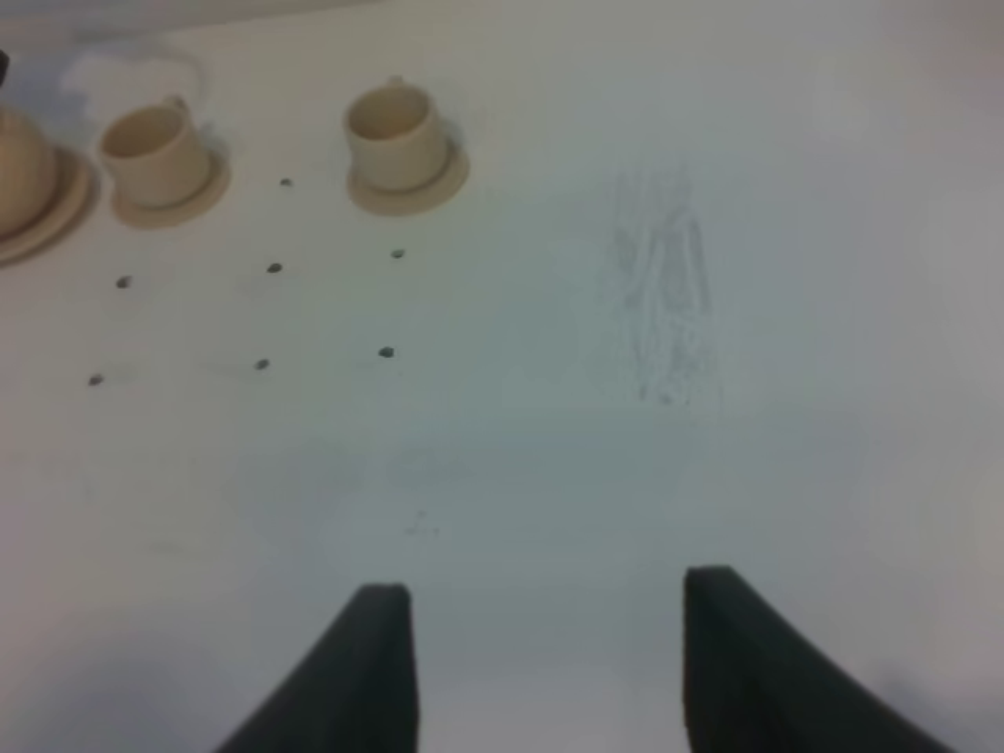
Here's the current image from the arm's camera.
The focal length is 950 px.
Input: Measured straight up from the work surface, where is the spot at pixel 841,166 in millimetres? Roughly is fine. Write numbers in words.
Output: Zero millimetres
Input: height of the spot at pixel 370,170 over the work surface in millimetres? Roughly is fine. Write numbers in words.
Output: Twenty-three millimetres
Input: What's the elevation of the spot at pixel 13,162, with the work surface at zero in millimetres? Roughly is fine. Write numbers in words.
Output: Forty-seven millimetres
